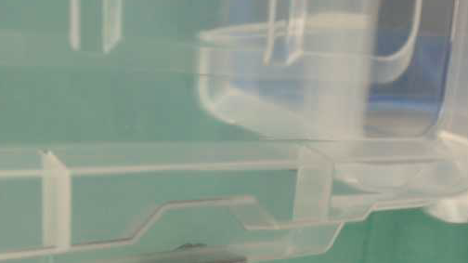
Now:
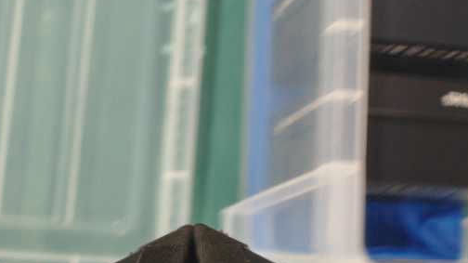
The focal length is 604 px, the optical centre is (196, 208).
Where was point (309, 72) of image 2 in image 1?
out of view
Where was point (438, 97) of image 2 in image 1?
out of view
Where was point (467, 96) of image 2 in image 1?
out of view
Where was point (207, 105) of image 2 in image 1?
out of view
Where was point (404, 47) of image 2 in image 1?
out of view
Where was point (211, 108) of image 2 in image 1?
out of view
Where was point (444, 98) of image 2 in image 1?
out of view
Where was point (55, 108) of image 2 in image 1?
out of view
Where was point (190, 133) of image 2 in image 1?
out of view
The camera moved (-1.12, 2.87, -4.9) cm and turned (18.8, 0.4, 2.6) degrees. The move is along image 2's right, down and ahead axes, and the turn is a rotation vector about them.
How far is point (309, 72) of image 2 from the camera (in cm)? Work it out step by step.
Match in image 1: out of view, so can't triangulate
Depth ≈ 28.0 cm
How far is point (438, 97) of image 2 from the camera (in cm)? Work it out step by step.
Match in image 1: out of view, so can't triangulate
Depth ≈ 30.1 cm
